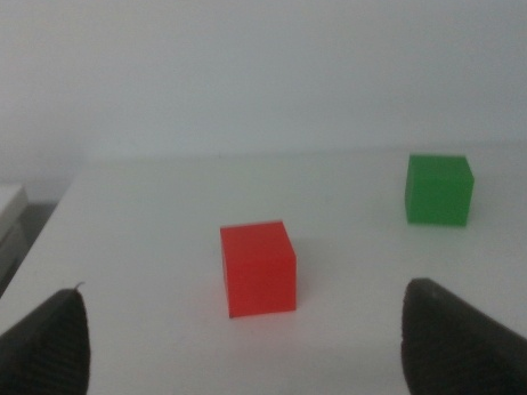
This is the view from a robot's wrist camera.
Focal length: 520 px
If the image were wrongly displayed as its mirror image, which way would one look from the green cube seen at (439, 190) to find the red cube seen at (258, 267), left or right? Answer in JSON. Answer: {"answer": "right"}
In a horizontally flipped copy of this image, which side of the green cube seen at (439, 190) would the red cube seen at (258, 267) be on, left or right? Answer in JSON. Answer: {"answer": "right"}
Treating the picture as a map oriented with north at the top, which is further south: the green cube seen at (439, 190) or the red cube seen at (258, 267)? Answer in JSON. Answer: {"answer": "the red cube"}
